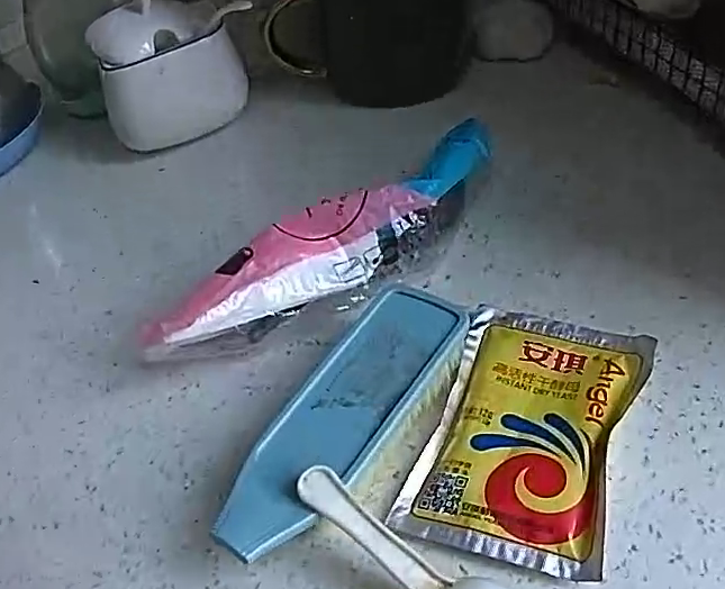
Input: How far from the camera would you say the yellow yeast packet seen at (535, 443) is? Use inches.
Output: 8.4in or so.
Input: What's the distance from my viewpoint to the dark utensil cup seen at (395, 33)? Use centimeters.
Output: 35.7cm or so.
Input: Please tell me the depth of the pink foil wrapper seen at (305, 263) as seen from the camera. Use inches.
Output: It's about 10.0in away.
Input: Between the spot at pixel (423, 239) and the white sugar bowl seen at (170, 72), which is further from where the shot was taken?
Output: The more distant is the white sugar bowl seen at (170, 72).
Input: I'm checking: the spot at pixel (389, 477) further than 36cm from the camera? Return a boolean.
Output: False
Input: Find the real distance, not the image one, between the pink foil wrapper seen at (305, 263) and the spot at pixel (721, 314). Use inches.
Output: Around 6.5in, point to point.
